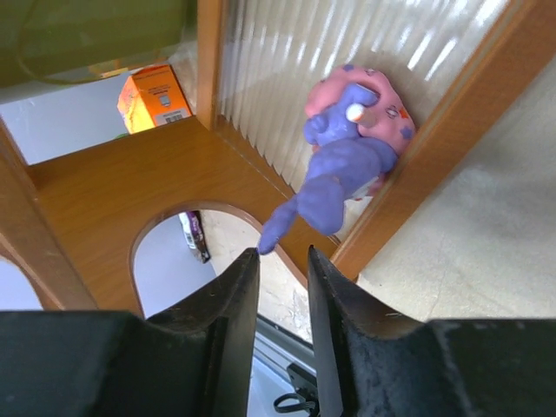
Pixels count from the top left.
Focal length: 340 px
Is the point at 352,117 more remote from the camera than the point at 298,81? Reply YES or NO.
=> NO
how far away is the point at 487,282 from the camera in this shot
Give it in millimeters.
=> 169 mm
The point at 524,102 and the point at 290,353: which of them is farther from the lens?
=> the point at 290,353
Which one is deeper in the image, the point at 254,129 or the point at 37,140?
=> the point at 37,140
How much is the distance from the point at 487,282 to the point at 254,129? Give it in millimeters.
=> 187 mm
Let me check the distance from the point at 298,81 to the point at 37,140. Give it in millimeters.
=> 386 mm
